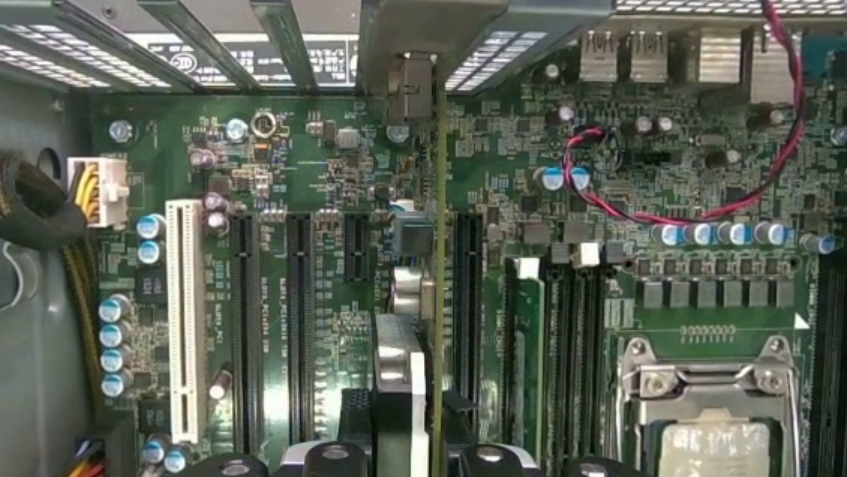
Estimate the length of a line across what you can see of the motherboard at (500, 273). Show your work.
True size ≈ 27.6 cm
Edge pixels: (99, 233), (819, 306)
Size in pixels = √((819 - 99)² + (306 - 233)²) = 724 px
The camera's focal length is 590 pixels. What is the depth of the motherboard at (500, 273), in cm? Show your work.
Distance = focal length × true size / size in pixels = 590 × 27.6 / 724 = 22.5 cm
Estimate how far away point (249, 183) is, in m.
0.22
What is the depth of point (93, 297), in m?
0.21
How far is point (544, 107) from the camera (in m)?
0.22
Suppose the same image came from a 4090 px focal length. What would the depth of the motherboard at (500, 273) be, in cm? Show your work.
Distance = focal length × true size / size in pixels = 4090 × 27.6 / 724 = 155.9 cm
